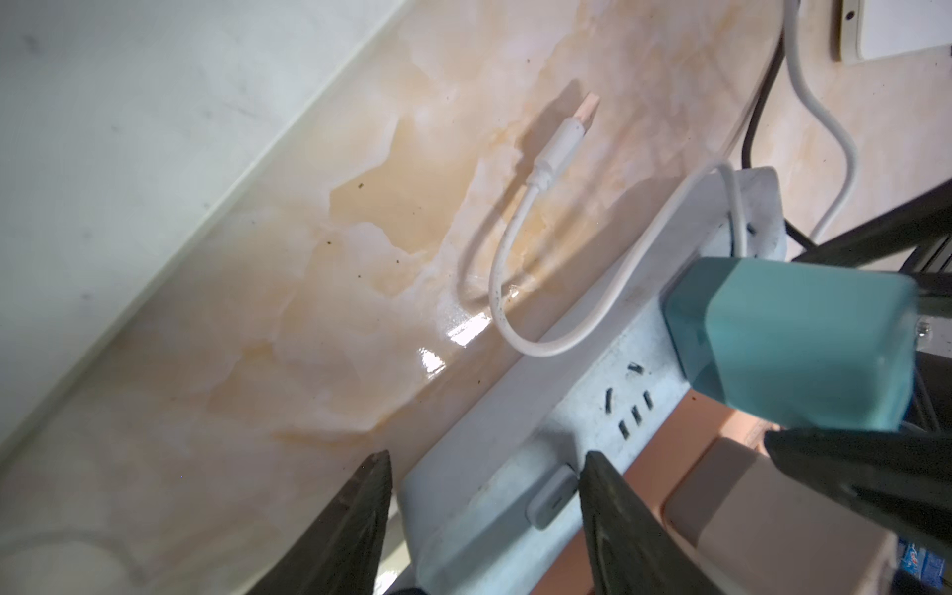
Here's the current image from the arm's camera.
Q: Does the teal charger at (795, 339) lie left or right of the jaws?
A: Right
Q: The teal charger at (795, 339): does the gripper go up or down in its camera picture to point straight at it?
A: Up
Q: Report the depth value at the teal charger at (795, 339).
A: 8.0 centimeters
